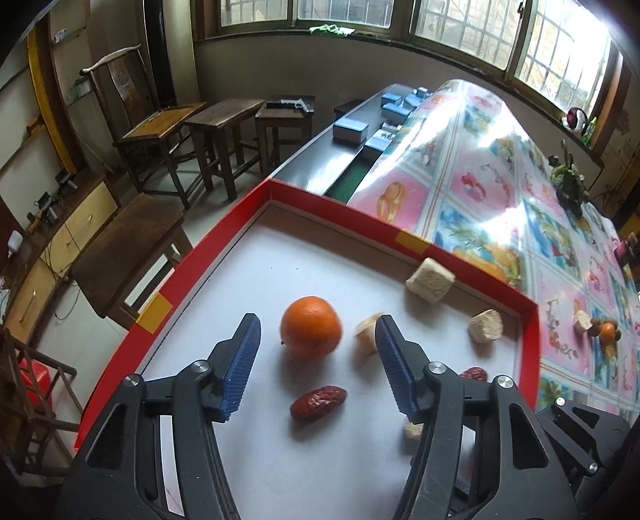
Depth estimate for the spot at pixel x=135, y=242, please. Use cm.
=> 53
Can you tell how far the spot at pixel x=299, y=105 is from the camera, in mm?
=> 984
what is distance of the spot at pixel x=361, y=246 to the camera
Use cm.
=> 19
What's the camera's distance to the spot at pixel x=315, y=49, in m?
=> 0.96
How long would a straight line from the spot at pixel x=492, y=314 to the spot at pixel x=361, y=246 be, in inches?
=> 5
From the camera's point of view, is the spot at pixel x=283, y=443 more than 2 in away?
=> yes
